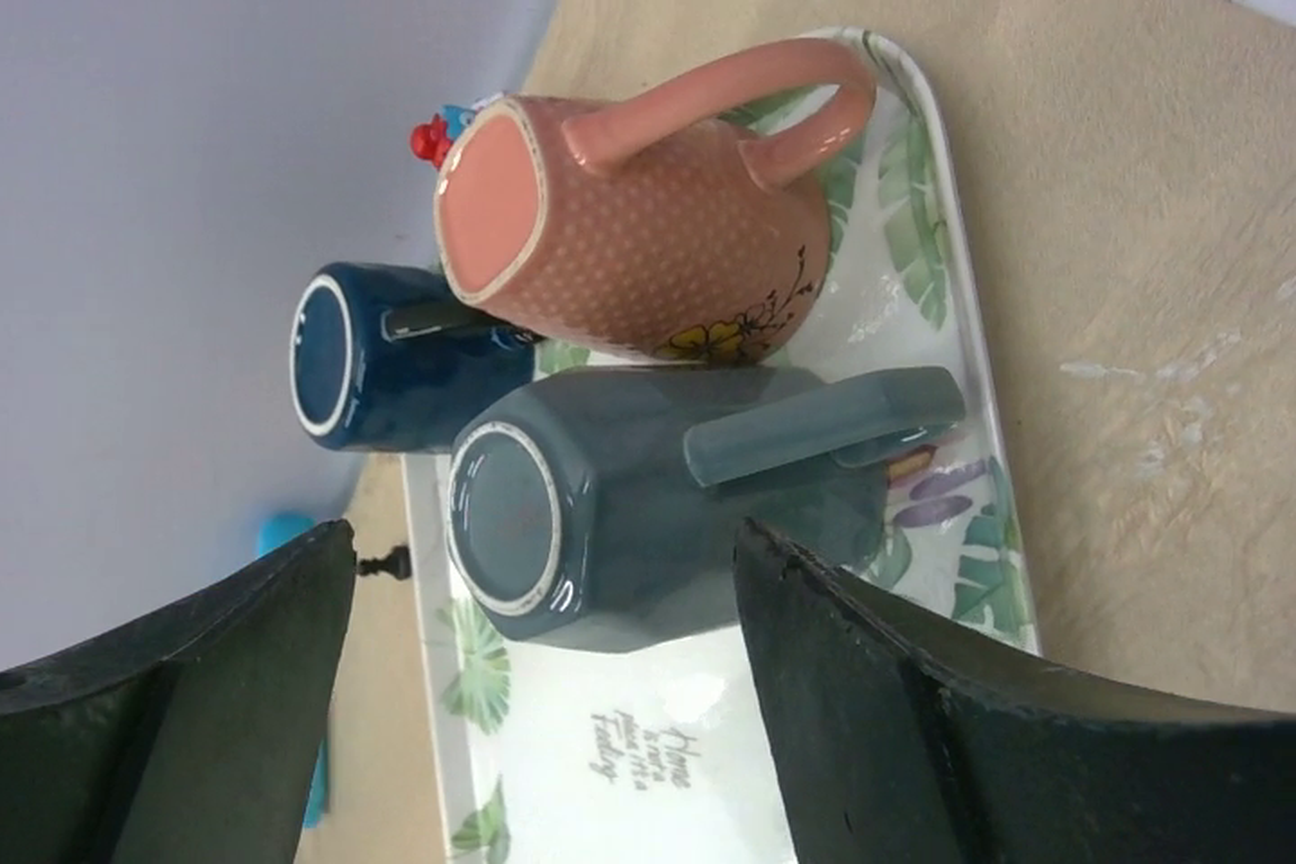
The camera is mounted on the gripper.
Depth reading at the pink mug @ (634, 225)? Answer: About 20.0 cm.
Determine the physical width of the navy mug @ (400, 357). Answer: About 8.1 cm.
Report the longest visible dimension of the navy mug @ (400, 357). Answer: About 11.3 cm.
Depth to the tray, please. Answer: About 35.4 cm.
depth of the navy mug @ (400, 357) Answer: About 32.0 cm.
